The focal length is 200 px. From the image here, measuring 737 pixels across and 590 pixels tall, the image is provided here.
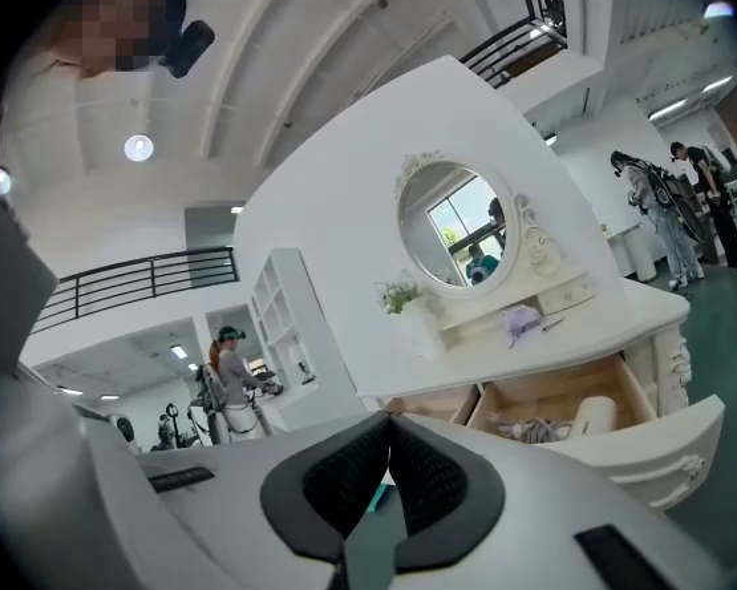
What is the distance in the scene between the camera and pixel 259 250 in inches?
99.84

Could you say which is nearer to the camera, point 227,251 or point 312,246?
point 312,246

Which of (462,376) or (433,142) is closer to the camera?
(462,376)

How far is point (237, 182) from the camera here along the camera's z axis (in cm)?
441.6

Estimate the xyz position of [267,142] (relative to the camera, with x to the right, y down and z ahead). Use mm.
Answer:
(-2828, -4168, 4588)

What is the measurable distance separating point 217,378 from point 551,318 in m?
2.361

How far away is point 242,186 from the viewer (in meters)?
4.463

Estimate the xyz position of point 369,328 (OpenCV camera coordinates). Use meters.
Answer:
(0.007, 0.214, 1.251)

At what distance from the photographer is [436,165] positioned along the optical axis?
2.525 ft

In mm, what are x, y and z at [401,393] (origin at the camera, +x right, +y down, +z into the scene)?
(97, 302, 559)

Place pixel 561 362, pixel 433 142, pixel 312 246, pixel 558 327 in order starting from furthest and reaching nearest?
pixel 312 246 > pixel 433 142 > pixel 558 327 > pixel 561 362

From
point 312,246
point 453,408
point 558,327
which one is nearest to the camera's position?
point 558,327

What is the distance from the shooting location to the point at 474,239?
0.742 m

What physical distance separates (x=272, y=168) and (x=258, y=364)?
512.5cm

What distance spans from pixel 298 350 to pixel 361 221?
1347 mm

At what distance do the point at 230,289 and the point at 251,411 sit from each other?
2.671m

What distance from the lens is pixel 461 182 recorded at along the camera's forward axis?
73.1 cm

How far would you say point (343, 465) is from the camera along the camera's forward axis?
62 mm

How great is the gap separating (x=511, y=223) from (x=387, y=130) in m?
0.816

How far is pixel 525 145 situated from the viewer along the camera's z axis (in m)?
0.517

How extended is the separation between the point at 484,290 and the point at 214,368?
7.327ft

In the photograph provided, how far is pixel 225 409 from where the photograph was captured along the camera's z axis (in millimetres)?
1470

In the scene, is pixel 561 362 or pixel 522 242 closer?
pixel 561 362
